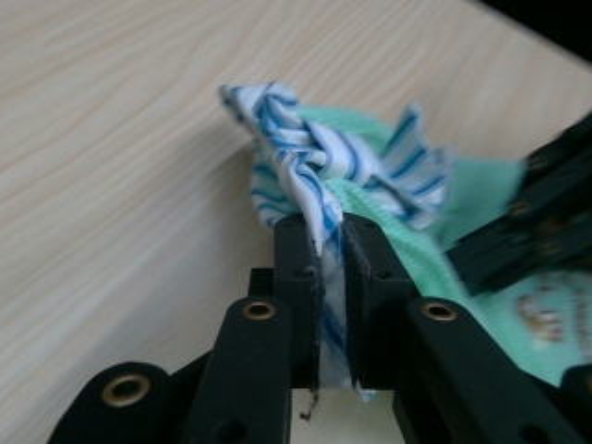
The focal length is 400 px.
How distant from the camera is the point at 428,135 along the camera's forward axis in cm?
25.7

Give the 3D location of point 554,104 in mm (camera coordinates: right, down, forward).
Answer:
(201, -92, 314)

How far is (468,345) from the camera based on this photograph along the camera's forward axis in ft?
0.204

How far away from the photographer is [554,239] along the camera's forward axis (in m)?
0.160

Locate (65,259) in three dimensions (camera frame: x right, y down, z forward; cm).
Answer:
(-9.3, 1.5, 16.0)

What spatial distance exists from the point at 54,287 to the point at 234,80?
150mm

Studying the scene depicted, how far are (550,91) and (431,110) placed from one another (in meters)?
0.125

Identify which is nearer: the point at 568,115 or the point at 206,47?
the point at 206,47

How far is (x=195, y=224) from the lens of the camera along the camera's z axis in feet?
0.600

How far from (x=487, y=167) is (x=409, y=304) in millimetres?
191

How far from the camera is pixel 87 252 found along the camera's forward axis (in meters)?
0.164

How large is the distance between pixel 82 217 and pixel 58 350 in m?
0.057

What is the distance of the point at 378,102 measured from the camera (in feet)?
0.861

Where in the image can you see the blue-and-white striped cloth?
(332, 161)

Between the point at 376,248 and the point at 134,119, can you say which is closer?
the point at 376,248

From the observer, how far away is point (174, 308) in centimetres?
16.1

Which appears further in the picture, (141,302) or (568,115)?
(568,115)

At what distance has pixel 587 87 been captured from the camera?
340 mm
